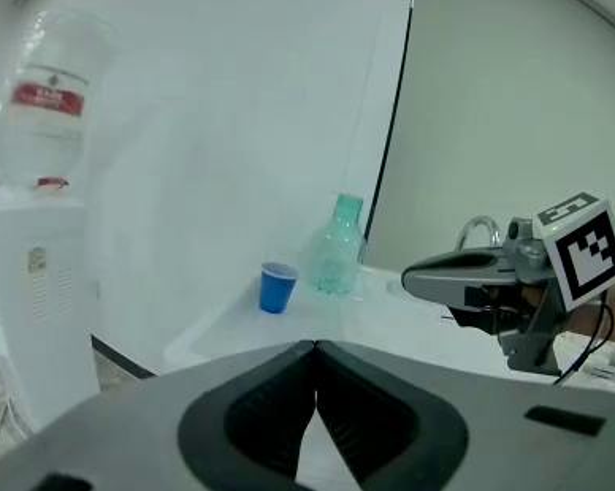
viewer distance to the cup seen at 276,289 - 16 in.
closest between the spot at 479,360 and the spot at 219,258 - The spot at 479,360.
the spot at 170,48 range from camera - 27 in.
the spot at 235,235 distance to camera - 30 in.
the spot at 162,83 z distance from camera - 28 in.
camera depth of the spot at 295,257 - 29 in.
